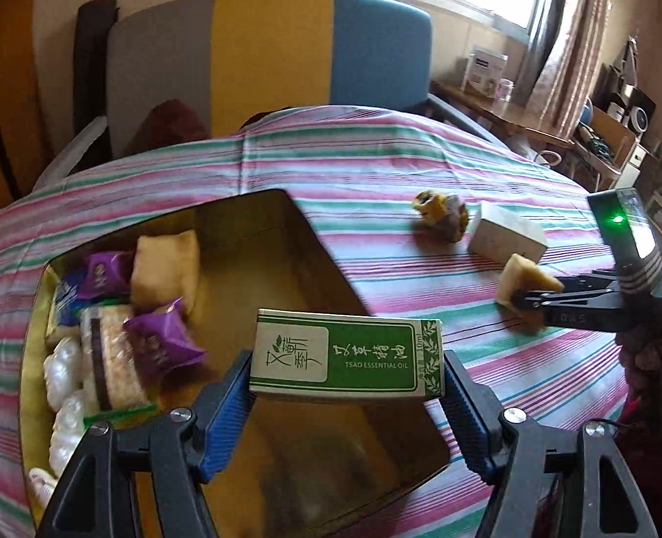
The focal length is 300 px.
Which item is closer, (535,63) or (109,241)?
(109,241)

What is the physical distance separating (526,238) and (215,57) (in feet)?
3.066

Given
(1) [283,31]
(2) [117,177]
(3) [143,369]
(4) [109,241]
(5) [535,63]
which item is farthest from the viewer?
(5) [535,63]

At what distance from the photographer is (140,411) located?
0.165 meters

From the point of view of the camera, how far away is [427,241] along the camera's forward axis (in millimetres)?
347

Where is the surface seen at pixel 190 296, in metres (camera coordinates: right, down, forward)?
(-0.116, 0.023, 0.230)

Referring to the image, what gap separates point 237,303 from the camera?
25.4 centimetres

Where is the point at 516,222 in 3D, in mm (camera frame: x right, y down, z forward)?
(228, -59, 320)

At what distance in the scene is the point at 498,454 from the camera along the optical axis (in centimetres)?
5.9

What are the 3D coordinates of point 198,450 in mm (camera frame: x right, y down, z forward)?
(-36, 47, 64)

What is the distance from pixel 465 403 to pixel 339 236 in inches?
10.43

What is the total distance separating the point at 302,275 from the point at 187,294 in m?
0.106

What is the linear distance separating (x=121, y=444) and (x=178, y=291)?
0.175 m

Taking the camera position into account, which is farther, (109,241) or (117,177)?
(117,177)

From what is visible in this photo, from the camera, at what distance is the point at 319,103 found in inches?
34.39

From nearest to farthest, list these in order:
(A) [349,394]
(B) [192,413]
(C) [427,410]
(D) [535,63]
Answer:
1. (B) [192,413]
2. (A) [349,394]
3. (C) [427,410]
4. (D) [535,63]

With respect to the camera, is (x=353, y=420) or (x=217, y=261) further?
(x=217, y=261)

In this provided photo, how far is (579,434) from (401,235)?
0.305 m

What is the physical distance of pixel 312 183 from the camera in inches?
15.86

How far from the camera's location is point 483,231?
32.3cm

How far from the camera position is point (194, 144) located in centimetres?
44.8

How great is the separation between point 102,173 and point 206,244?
1.030ft

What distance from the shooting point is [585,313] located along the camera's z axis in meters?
0.163
